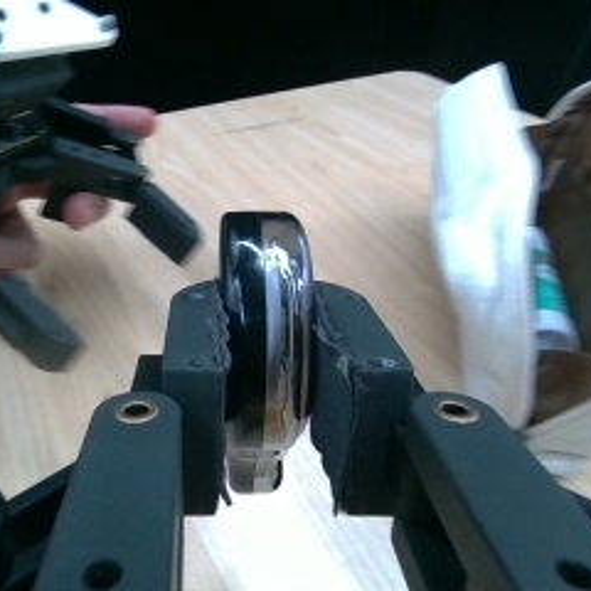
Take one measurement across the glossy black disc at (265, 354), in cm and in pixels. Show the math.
True size ≈ 5.5 cm
Edge pixels: (265, 213), (265, 491)
Size in pixels = 491 - 213 = 278 px
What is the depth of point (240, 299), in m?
0.09
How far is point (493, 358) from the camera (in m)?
0.18
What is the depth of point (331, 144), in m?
0.46
